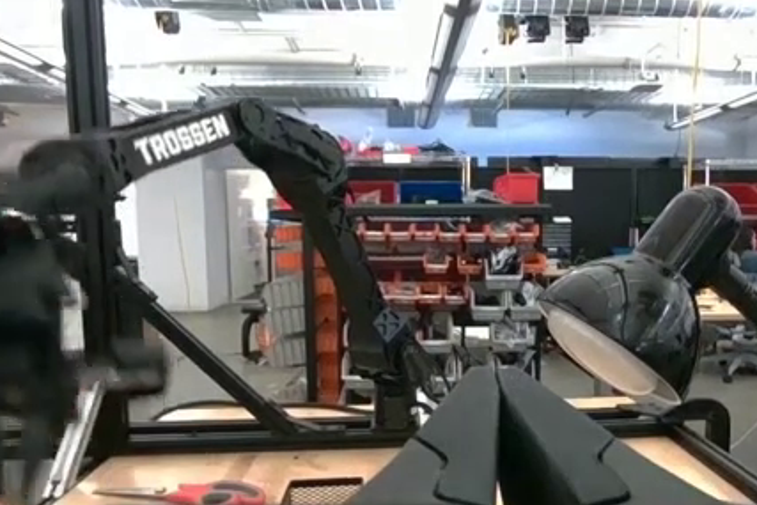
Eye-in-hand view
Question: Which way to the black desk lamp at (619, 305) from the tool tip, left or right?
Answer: right

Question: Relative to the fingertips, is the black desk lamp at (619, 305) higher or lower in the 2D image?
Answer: higher

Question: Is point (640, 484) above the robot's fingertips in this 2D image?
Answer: no

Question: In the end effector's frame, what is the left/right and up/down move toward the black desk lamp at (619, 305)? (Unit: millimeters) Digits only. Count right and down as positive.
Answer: [119, 97]

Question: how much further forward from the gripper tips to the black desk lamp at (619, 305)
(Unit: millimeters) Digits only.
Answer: 279

